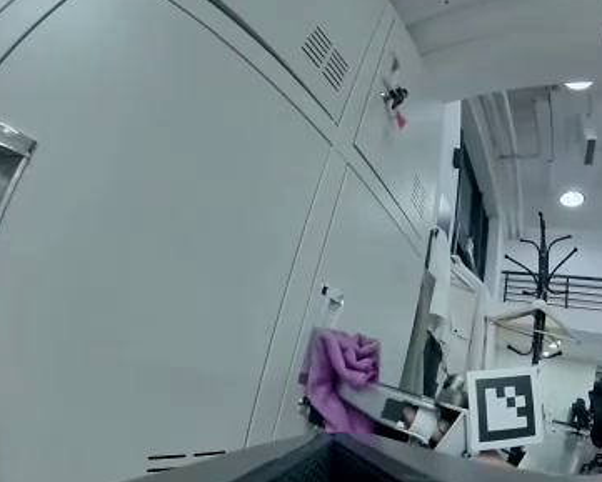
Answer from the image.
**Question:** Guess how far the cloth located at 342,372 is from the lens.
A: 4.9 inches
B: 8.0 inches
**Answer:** B: 8.0 inches

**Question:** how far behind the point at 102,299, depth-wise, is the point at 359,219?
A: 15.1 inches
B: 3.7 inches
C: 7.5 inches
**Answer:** C: 7.5 inches

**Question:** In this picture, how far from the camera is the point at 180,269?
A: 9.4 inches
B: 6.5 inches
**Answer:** B: 6.5 inches

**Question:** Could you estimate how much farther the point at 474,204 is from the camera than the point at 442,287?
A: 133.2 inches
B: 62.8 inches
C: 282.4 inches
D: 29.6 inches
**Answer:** A: 133.2 inches

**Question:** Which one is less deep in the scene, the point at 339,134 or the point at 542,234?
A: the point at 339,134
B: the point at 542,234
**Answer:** A: the point at 339,134

